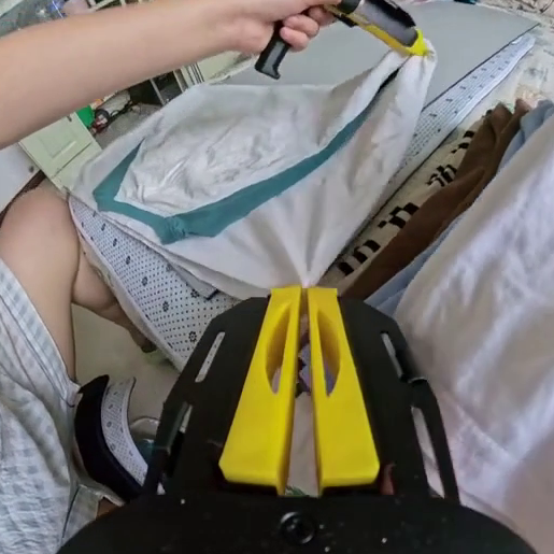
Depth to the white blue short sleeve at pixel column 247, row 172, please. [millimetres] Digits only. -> 393
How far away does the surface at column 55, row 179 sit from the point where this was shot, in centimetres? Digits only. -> 188.1
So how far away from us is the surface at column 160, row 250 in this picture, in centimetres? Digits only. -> 37.0
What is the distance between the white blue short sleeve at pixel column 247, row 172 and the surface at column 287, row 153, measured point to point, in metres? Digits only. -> 0.060
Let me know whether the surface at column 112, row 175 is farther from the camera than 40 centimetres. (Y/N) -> Y
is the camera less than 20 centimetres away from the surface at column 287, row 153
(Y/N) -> N
